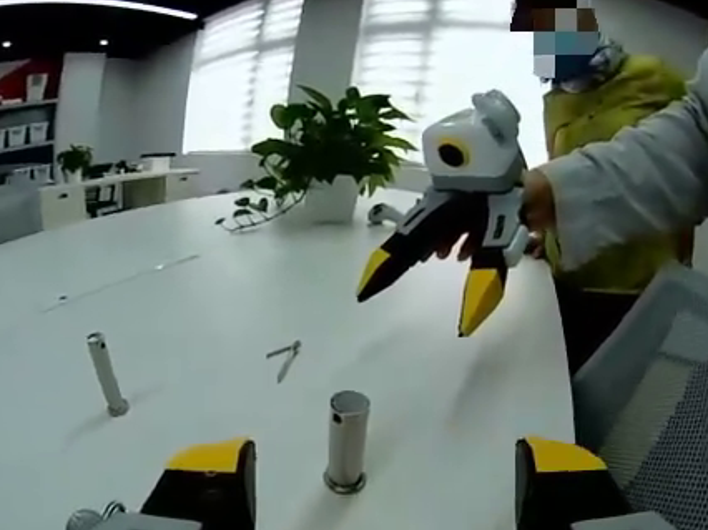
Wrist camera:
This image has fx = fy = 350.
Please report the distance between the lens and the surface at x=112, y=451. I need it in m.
0.17 m
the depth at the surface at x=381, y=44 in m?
2.37 m
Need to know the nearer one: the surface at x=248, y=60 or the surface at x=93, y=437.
the surface at x=93, y=437
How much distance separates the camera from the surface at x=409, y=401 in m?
0.26 m
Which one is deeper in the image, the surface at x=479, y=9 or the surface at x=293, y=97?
the surface at x=293, y=97
